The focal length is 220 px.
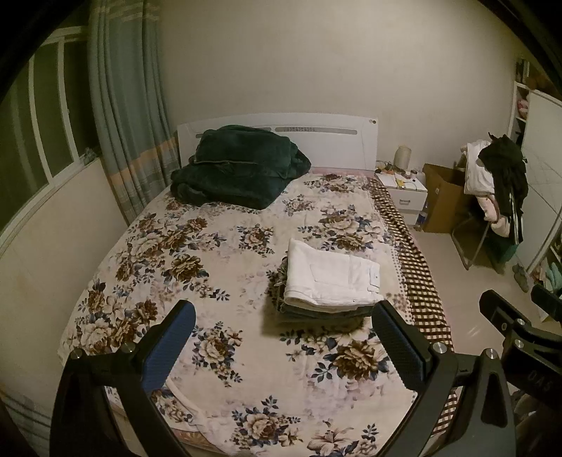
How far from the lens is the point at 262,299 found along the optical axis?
0.781 meters

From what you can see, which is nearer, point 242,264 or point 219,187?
point 242,264

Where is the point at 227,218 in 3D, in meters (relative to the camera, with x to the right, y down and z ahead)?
(-0.308, -0.097, 1.167)

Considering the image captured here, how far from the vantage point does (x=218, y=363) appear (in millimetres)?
585

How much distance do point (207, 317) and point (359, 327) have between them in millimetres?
549

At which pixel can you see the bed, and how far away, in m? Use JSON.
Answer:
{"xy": [225, 253], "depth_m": 0.964}

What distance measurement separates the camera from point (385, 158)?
68.64 inches

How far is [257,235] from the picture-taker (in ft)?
3.498

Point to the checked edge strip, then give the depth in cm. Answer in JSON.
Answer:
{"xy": [411, 260], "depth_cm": 87.8}

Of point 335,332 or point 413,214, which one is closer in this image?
point 335,332

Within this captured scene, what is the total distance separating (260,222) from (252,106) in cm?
111.4

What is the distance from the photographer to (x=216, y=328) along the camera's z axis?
683 millimetres

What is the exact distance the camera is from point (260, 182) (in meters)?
1.306

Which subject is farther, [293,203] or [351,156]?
[351,156]

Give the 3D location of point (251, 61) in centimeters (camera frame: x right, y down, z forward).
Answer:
(-25.6, -142.6, 129.9)

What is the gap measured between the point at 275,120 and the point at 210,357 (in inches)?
66.55

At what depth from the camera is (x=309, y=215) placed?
1.197 m

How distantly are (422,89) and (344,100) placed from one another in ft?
2.561

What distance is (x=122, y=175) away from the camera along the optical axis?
1141 mm

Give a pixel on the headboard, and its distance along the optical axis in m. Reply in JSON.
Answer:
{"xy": [316, 137], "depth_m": 1.623}
